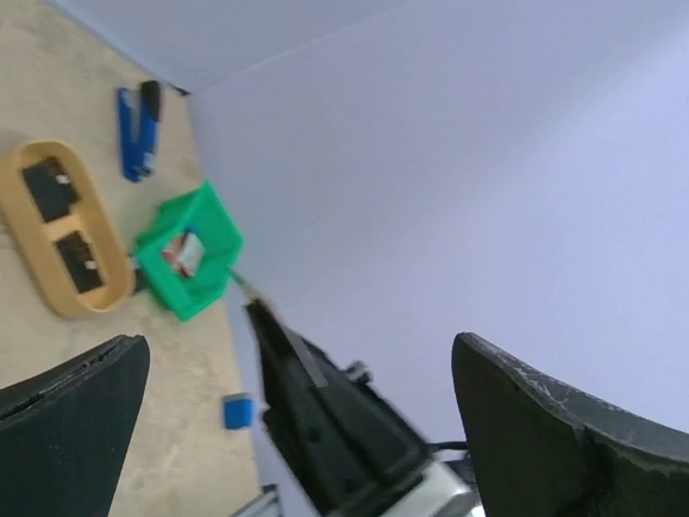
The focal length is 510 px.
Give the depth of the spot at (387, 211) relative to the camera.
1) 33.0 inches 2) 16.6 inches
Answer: 1
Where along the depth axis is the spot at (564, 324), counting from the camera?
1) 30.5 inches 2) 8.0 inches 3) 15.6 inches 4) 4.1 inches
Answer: 1
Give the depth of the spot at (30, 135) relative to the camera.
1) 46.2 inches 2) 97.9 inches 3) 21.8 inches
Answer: 3
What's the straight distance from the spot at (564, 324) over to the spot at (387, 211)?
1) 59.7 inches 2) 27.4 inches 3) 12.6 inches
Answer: 3
